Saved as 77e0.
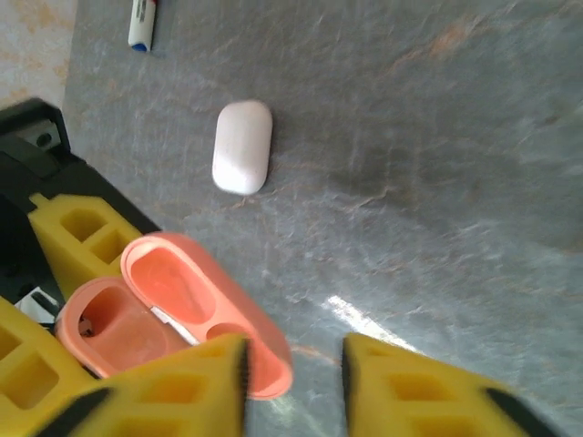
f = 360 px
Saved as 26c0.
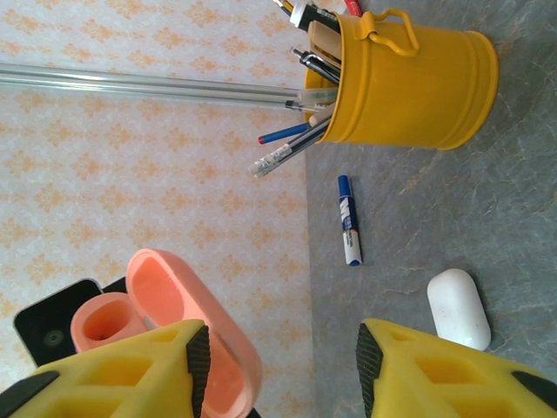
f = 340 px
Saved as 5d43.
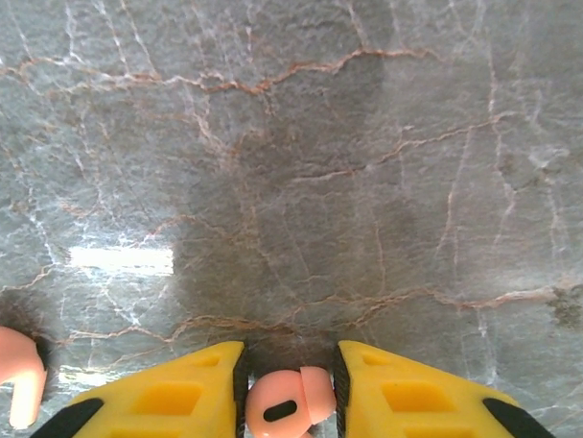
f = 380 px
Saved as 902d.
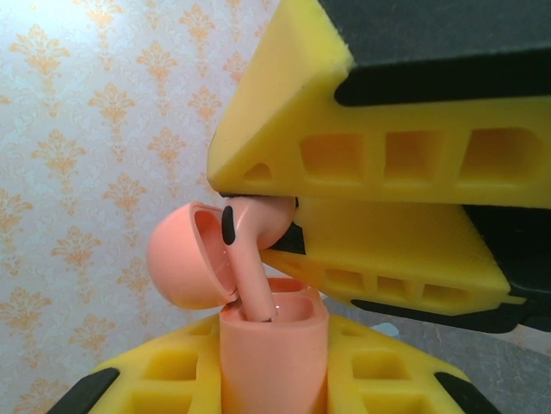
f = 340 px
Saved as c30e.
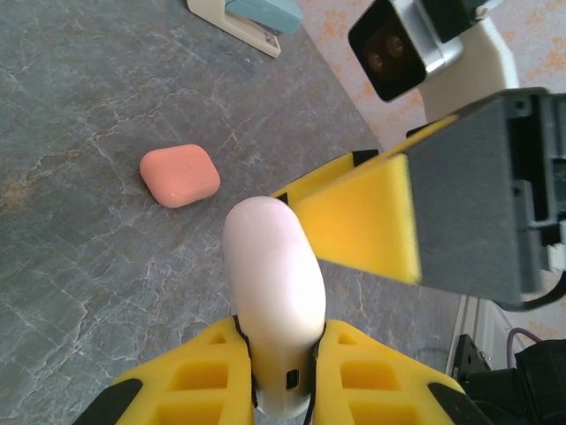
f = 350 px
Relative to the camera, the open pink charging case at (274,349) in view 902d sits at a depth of five centimetres.
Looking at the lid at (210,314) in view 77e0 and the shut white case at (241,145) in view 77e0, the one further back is the shut white case.
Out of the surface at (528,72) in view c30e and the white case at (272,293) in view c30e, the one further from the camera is the surface at (528,72) in view c30e.
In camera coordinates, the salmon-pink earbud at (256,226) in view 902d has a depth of seven centimetres.
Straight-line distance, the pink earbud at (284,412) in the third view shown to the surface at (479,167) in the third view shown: seven centimetres.
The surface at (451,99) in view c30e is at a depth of sixteen centimetres.
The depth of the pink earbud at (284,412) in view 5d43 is nine centimetres.
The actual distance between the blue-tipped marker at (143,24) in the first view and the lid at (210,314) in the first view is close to thirty-three centimetres.
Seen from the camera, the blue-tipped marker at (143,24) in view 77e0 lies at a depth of thirty-three centimetres.
